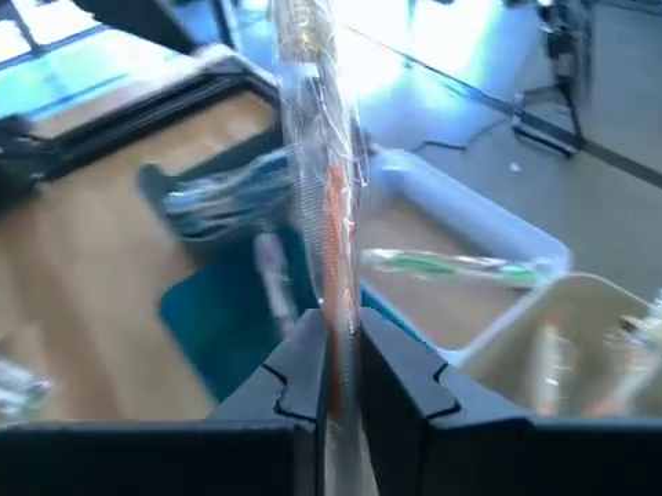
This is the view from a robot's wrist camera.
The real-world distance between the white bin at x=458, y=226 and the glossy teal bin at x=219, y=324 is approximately 0.225 m.
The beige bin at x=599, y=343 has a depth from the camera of 0.290 m.
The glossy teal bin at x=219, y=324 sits 0.380 m from the camera.
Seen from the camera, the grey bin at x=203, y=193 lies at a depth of 0.437 m.
